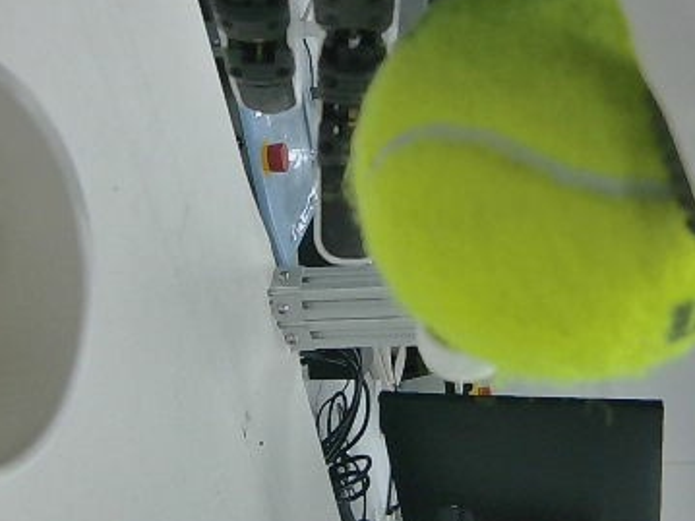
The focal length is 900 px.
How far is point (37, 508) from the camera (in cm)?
37.6
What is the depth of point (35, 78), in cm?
39.4
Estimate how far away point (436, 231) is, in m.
0.108
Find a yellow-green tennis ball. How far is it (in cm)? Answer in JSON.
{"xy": [521, 214], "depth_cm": 10.2}
